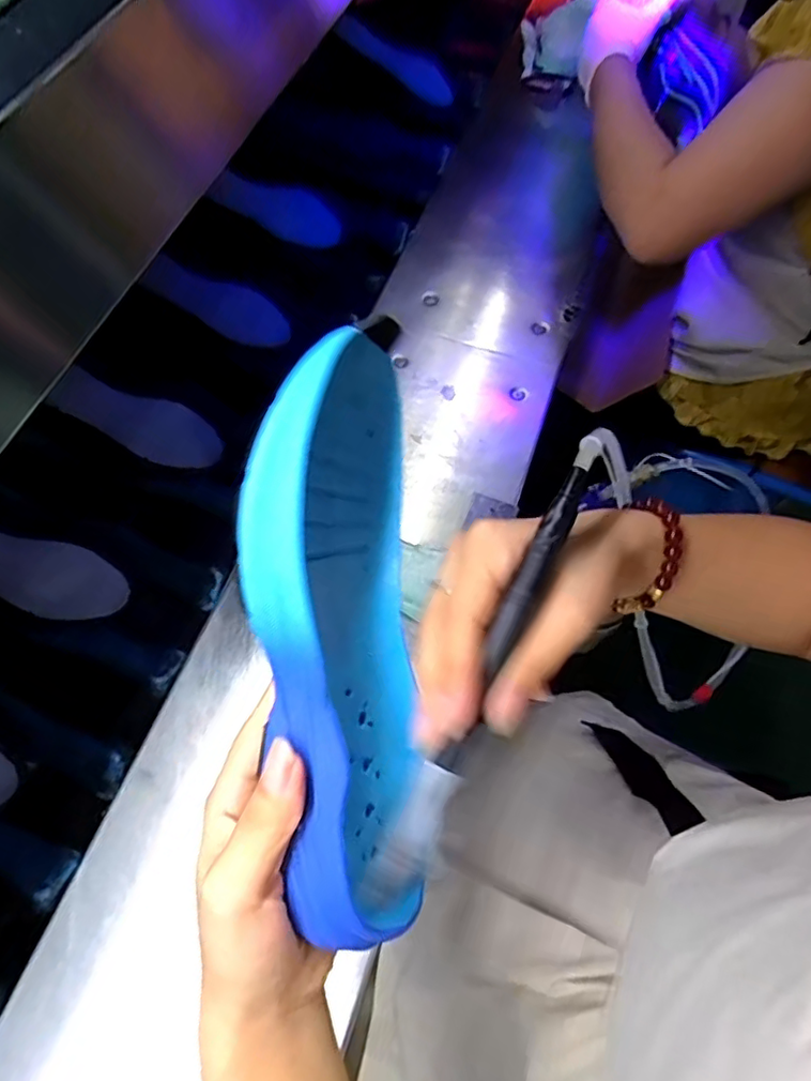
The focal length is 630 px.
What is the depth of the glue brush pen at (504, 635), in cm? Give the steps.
Edge pixels: (605, 436), (377, 897)
True size across the view ≈ 19.7 cm
Size in the image = √((605 − 377)² + (897 − 436)²) = 514 px
Depth = focal length × true size / size in the image = 630 × 19.7 / 514 = 24.1 cm
